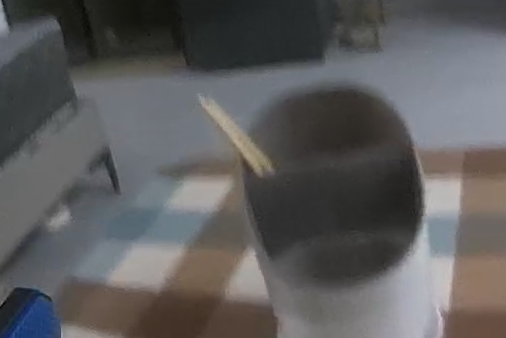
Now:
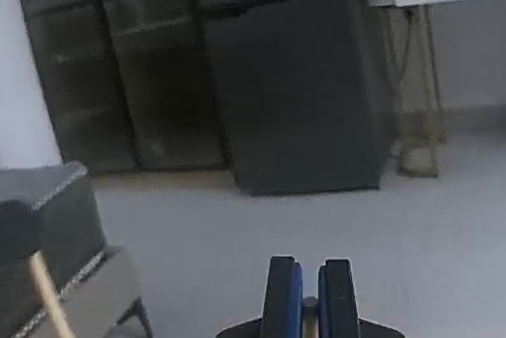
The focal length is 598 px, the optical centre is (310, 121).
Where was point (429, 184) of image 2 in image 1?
[371, 56]
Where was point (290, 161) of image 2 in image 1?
[240, 37]
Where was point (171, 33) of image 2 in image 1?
out of view
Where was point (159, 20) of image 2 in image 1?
out of view
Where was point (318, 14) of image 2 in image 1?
out of view
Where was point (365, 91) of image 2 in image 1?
out of view
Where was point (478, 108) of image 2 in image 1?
out of view
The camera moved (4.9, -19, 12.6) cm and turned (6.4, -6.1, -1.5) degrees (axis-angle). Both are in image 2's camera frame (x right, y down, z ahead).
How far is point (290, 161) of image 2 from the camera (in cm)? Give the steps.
Match in image 1: (240, 37)
Lens distortion: small
With the camera's turn undone = (240, 37) rotated by (-6.4, 6.1, 1.5) degrees = (306, 104)
Disparity in y = 104 - 161 = -57 px
Pixels from centre = 104 - 121 = -17 px
Depth = (focal length × move down - pixels from centre × move ahead) / disparity = (598 × (-19) - (-17) × 12.6) / (-57) = (-11362 - (-214.2)) / (-57) = -11147.8 / (-57) = 195.6 cm
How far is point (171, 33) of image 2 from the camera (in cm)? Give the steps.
Match in image 1: out of view, so can't triangulate
Estimated depth ≈ 201.9 cm
